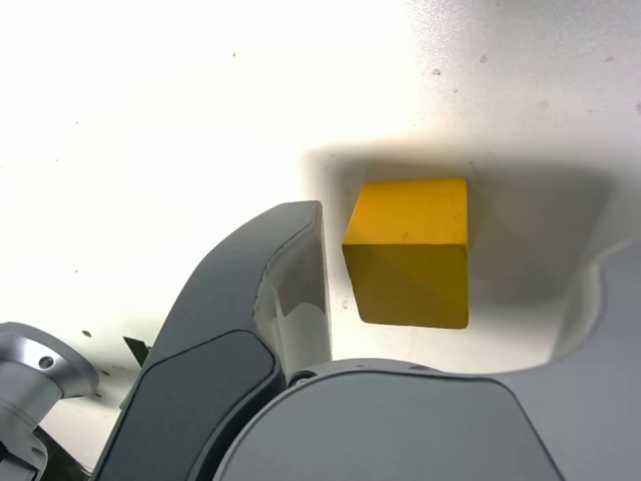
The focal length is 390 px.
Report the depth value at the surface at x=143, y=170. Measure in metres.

The estimated depth of the surface at x=143, y=170 from the camera is 0.191 m.

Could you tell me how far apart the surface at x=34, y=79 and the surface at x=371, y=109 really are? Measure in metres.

From the surface at x=34, y=79 to the surface at x=371, y=109 it is 0.154 m.

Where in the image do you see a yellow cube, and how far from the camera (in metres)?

x=410, y=252, 0.119 m

